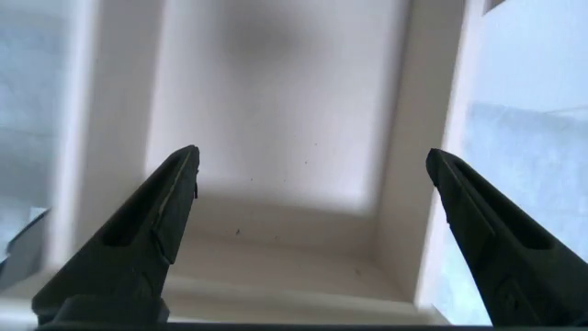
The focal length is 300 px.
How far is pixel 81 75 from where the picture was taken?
0.253 m

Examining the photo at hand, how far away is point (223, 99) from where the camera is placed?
401 millimetres

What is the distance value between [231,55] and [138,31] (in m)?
0.108

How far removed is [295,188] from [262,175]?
5.0 centimetres

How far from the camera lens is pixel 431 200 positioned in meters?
0.290

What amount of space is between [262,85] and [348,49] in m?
0.120

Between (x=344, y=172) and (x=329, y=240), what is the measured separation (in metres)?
0.098

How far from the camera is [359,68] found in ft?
1.286

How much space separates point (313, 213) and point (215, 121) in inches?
7.23

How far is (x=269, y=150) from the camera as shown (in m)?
0.413

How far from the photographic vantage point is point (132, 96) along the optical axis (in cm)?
33.7

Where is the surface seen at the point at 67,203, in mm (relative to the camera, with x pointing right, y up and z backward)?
(-194, -34, -260)

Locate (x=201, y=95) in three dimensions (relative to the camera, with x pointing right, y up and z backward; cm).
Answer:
(-11.8, 9.1, -39.7)

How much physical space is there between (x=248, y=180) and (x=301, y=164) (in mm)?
77

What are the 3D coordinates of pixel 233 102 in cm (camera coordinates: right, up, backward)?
(-7.7, 8.3, -40.2)

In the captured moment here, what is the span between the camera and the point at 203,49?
15.07 inches

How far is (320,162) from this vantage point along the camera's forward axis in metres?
0.416

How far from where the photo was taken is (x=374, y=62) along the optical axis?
0.391 metres
